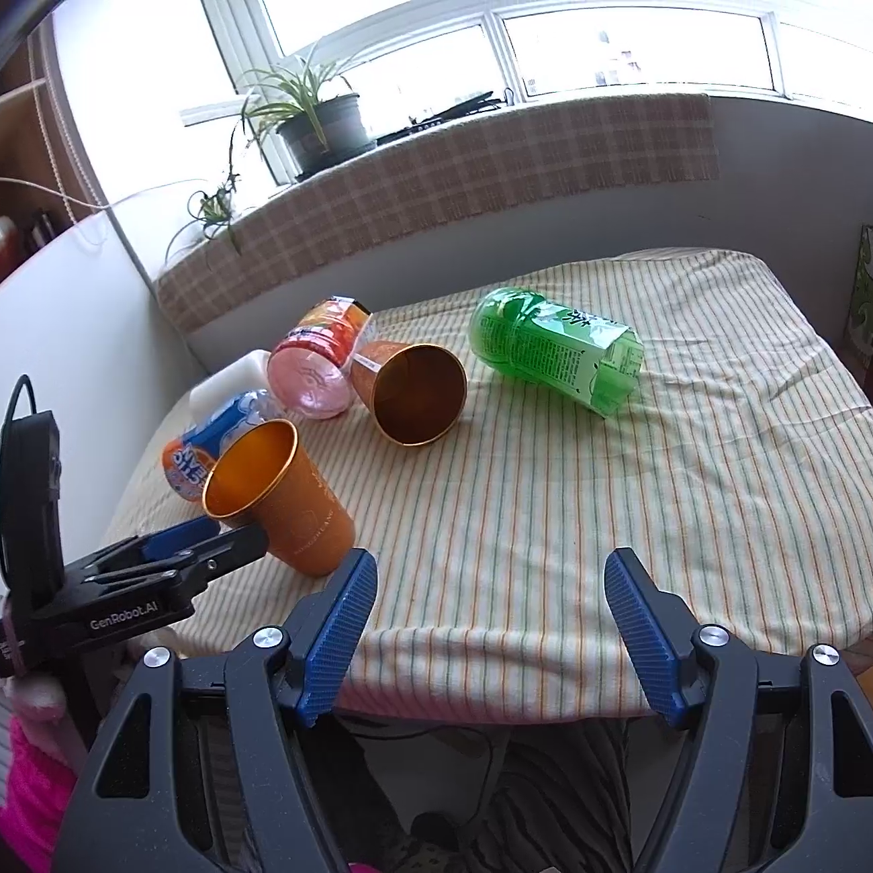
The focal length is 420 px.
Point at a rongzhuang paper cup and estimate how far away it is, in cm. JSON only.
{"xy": [288, 486], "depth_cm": 19.4}
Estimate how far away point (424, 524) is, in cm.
24.7
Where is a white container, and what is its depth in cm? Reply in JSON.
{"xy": [247, 374], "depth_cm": 34.4}
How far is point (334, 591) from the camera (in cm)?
8.9
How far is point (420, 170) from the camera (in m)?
0.43
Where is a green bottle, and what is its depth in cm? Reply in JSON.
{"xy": [586, 356], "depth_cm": 23.3}
